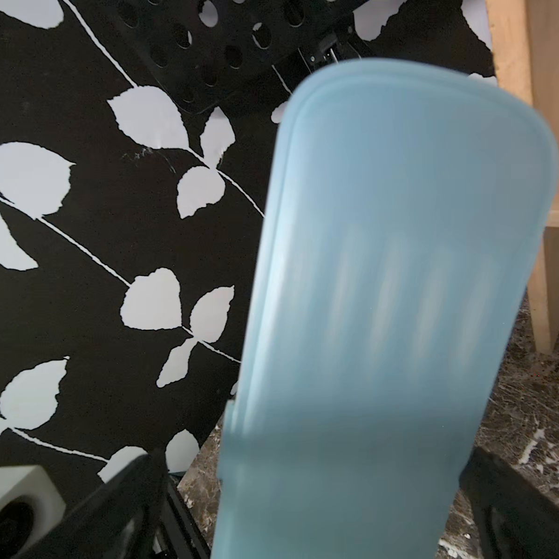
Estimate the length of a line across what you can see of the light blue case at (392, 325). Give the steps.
Real size ≈ 7.2 cm
Edge pixels: (252, 299), (505, 346)
Size in the image = √((505 − 252)² + (346 − 299)²) = 257 px
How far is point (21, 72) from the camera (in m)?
0.349
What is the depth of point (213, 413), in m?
0.600
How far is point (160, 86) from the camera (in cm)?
43.9
